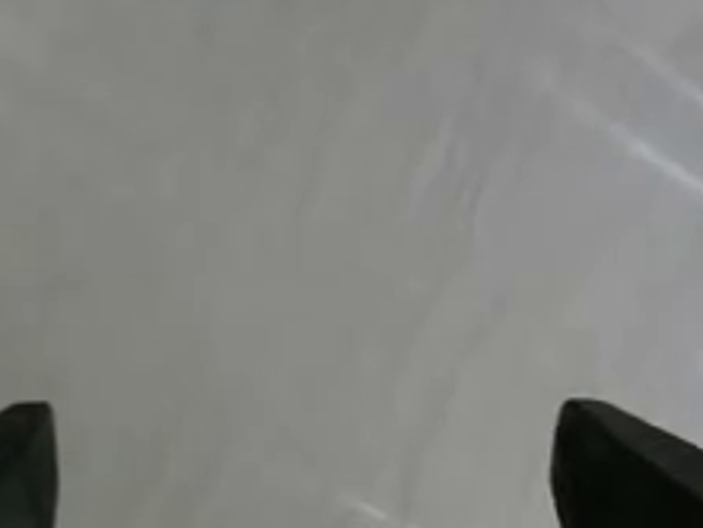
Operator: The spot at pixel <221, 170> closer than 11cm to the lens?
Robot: No.
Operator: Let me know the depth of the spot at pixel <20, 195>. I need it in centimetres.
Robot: 17.7cm.
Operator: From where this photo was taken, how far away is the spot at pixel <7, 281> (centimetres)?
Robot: 17.5cm.
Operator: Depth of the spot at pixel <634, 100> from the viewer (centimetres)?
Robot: 25.8cm.
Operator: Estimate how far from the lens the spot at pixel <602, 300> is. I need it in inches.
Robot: 9.7in.
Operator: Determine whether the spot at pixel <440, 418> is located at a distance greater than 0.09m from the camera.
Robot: Yes.
